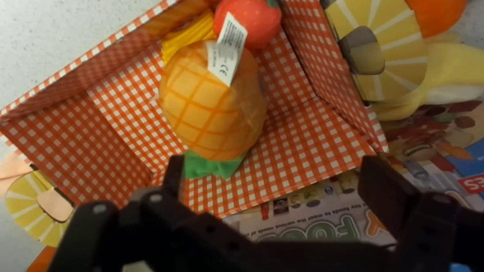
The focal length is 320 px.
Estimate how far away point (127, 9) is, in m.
0.308
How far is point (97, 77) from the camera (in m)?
0.316
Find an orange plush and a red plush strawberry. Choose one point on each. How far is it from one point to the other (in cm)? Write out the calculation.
Orange plush: at (214, 112), depth ≈ 22.9 cm
Red plush strawberry: at (249, 2), depth ≈ 24.2 cm
Gap across the image ≈ 8.7 cm
Depth gap = 24.2 − 22.9 = 1.3 cm
Distance = √(gap across the image² + depth gap²) = √(8.7² + 1.3²) = 8.8 cm
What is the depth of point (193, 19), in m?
0.281
